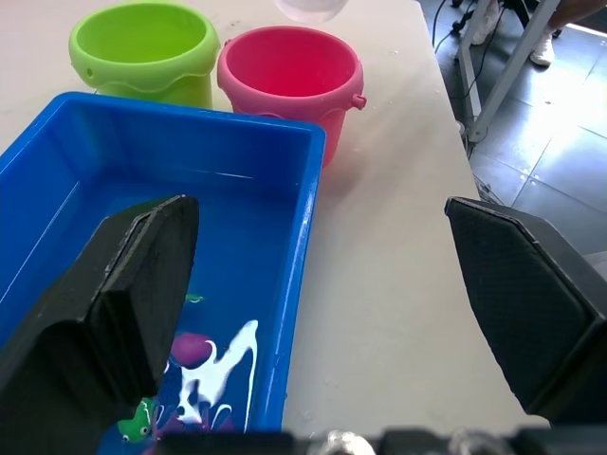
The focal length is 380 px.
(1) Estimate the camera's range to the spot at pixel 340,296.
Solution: The camera is 27.6 centimeters from the spot at pixel 340,296.
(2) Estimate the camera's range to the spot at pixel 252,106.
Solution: The camera is 27.5 centimeters from the spot at pixel 252,106.
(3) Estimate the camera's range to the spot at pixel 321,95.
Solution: The camera is 27.2 centimeters from the spot at pixel 321,95.
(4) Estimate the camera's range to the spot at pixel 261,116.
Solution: The camera is 27.0 centimeters from the spot at pixel 261,116.
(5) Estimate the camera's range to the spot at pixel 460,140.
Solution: The camera is 39.9 centimeters from the spot at pixel 460,140.
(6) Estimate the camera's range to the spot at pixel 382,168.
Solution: The camera is 36.5 centimeters from the spot at pixel 382,168.
